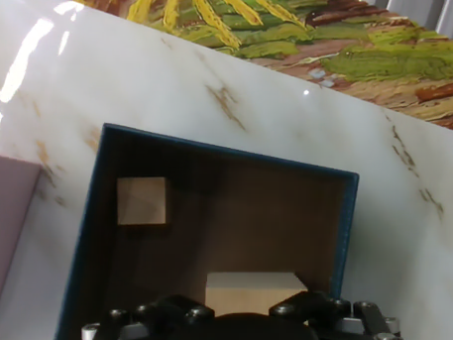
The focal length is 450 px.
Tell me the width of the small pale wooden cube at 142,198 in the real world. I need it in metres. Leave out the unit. 0.031
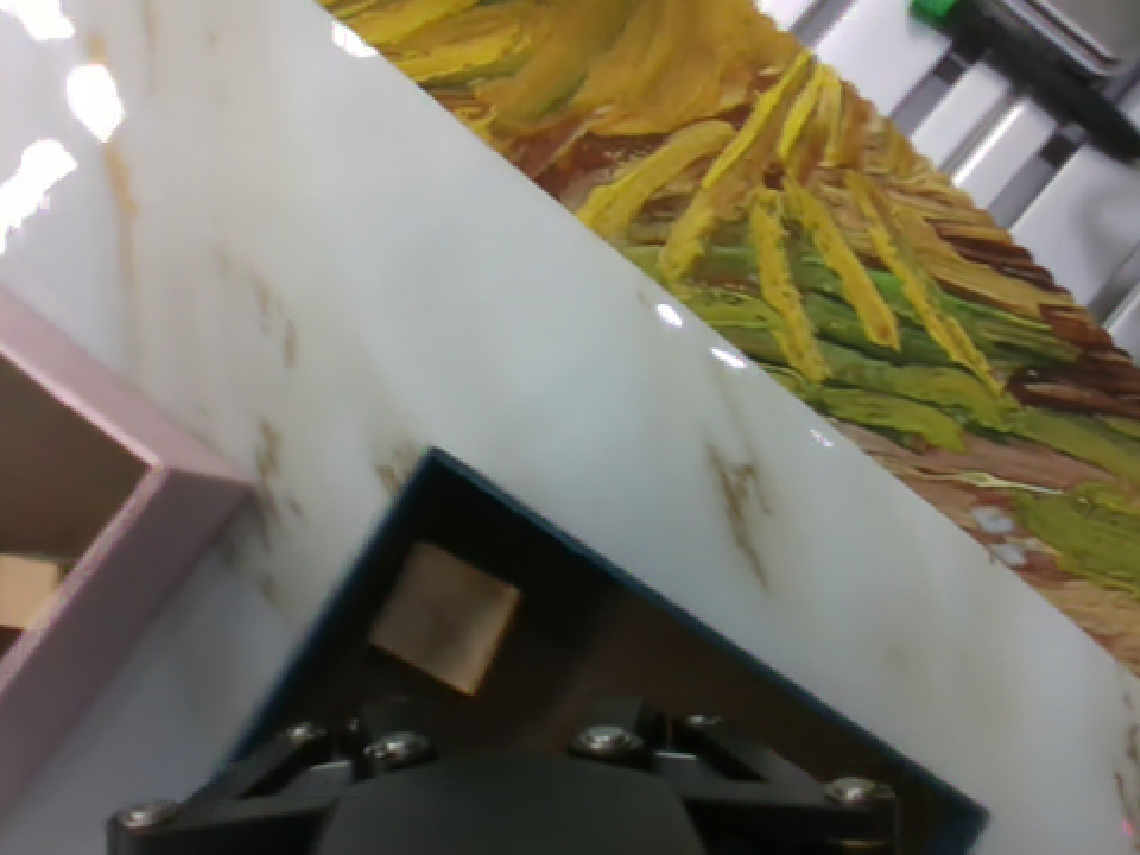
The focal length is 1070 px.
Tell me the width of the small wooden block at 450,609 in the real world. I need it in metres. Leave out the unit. 0.032
